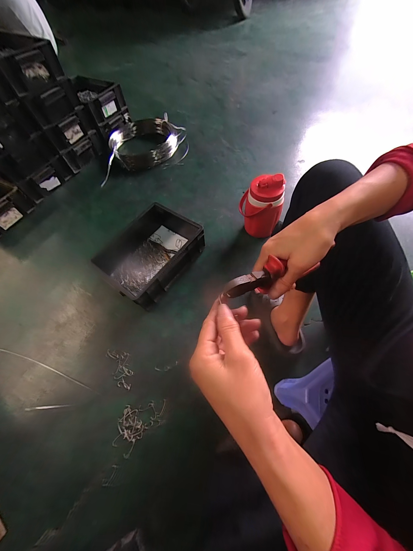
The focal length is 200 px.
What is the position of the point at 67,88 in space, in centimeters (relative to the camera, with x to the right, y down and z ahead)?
(-61.6, -83.0, 89.3)

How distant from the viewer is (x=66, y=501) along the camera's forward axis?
479 mm

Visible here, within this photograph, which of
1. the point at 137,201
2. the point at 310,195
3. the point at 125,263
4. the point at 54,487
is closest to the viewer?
the point at 310,195

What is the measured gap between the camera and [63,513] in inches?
18.43

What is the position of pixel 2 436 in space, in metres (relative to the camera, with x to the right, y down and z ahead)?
(-0.538, 0.425, 0.532)

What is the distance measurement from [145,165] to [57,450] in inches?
46.33

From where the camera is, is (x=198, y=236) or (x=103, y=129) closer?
(x=198, y=236)

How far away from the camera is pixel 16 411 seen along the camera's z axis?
563mm

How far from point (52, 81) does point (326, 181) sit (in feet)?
3.871

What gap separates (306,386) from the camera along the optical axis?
425 millimetres

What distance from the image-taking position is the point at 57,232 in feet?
2.975

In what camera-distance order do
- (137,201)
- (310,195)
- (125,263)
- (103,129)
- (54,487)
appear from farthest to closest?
(103,129), (137,201), (125,263), (54,487), (310,195)

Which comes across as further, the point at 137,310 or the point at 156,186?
the point at 156,186

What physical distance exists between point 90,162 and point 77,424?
1213mm

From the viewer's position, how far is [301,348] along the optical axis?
1.780ft

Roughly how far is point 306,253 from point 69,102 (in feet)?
4.205

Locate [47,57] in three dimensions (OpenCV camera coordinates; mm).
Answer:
(-634, -865, 801)

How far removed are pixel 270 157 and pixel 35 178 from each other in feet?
3.799

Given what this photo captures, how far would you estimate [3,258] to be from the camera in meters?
0.849

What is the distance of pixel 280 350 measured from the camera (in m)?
0.545

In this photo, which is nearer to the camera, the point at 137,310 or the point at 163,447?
the point at 163,447

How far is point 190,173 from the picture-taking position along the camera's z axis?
3.393 feet

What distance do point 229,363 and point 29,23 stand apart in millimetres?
2287
